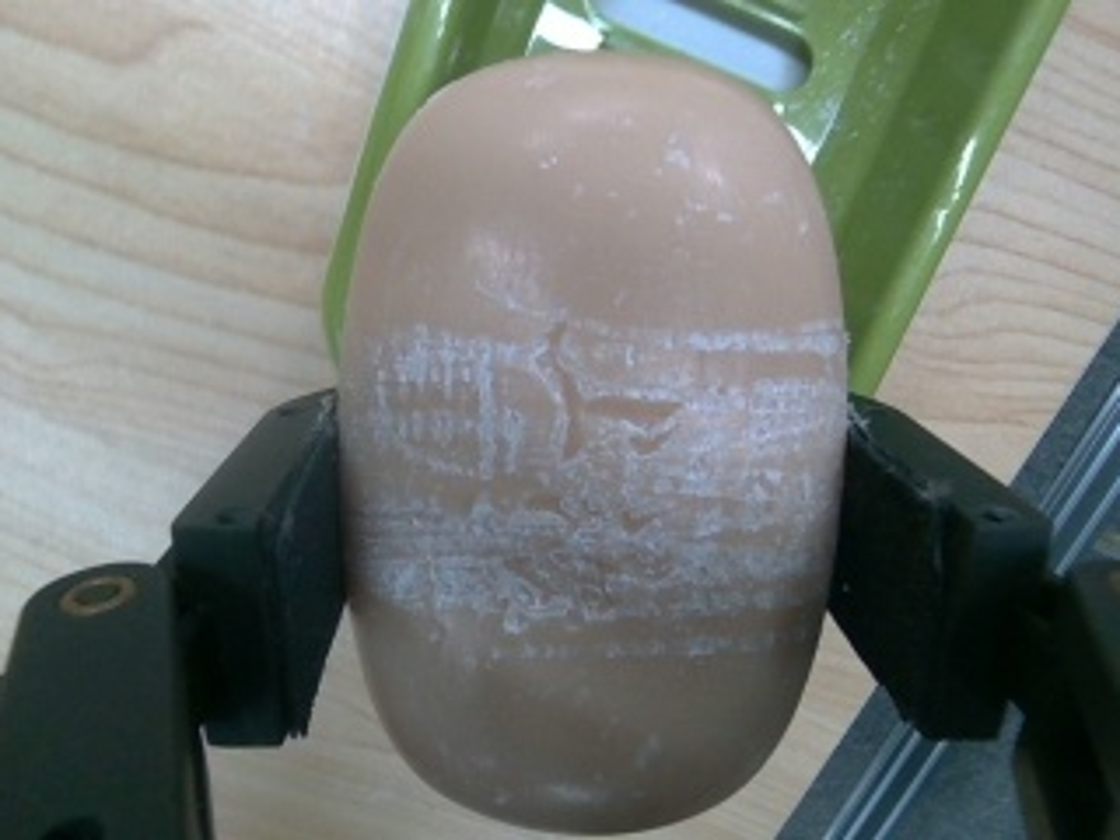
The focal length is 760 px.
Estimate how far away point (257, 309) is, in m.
0.156
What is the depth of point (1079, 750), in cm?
6.2
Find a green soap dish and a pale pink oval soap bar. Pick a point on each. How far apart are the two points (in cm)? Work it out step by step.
Green soap dish: at (918, 159), depth ≈ 13.4 cm
Pale pink oval soap bar: at (589, 435), depth ≈ 7.0 cm
Gap in the image plane ≈ 7.9 cm
Depth gap = 13.4 − 7.0 = 6.4 cm
Distance = √(gap in the image plane² + depth gap²) = √(7.9² + 6.4²) = 10.2 cm
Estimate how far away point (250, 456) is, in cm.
7.8
